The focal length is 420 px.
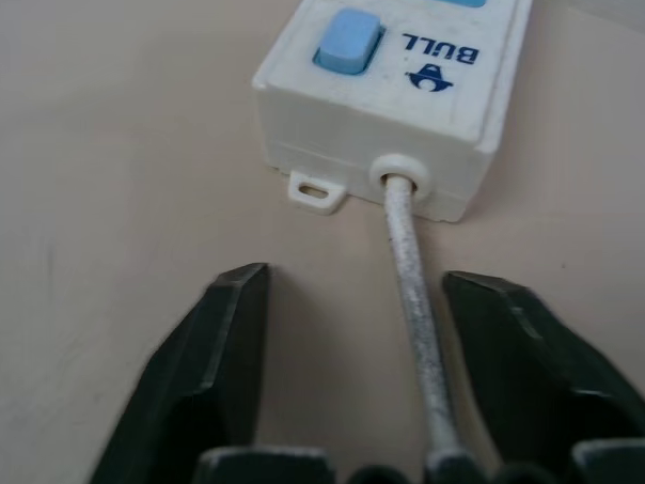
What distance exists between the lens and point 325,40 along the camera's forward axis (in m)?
0.10

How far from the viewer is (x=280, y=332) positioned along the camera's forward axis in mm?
107

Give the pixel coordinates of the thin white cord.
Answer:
(415, 308)

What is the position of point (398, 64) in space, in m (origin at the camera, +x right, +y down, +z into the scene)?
(0.019, -0.045, 0.105)

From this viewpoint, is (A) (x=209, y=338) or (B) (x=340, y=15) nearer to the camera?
(A) (x=209, y=338)

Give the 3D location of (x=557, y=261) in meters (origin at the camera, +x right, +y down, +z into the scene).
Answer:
(0.066, 0.005, 0.118)

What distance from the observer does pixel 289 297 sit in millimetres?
112

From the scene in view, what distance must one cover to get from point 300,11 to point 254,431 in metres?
0.11

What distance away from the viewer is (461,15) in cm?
11.6

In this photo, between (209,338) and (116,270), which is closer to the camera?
(209,338)

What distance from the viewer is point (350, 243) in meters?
0.12

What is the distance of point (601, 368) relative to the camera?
0.07 metres

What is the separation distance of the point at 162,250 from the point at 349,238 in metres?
0.05

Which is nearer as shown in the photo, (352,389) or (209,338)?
(209,338)

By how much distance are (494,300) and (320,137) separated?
2.38 inches

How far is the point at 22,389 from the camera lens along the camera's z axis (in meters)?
0.10

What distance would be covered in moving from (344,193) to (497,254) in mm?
46

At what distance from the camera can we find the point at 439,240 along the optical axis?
4.66 inches
